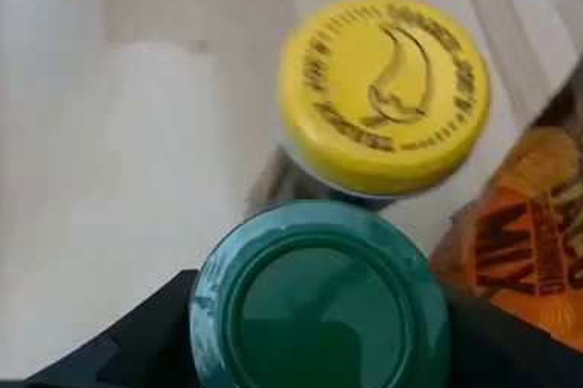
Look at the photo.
Prompt: Starting a slow downward pan at the top of the picture, which would a viewer see before the other: the yellow-lid jar near (382, 91) or the green-lid jar near (319, 332)?
Response: The yellow-lid jar

Prompt: A puck slides from the yellow-lid jar near (382, 91) horizontally toward the left border of the image. Will it go over the image's central vertical line?
Response: Yes

Prompt: Moving the yellow-lid jar near (382, 91) which way, left or right, would make it more off-centre in the picture?
Response: Right

